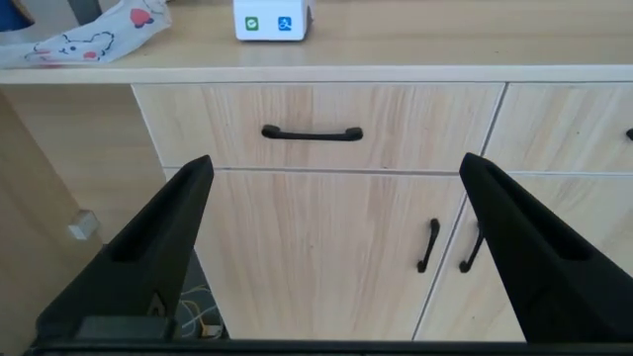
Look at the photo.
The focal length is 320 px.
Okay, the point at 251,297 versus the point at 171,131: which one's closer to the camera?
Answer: point at 171,131
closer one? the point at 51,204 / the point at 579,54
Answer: point at 579,54
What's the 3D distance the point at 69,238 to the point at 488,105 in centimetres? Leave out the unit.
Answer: 149.4
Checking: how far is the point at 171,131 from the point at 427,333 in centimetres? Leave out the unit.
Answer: 75.4
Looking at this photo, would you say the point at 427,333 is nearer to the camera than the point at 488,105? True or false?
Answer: false
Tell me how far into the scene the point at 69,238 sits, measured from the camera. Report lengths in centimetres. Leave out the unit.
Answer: 126.6
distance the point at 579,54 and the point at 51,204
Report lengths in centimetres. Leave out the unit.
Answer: 151.7
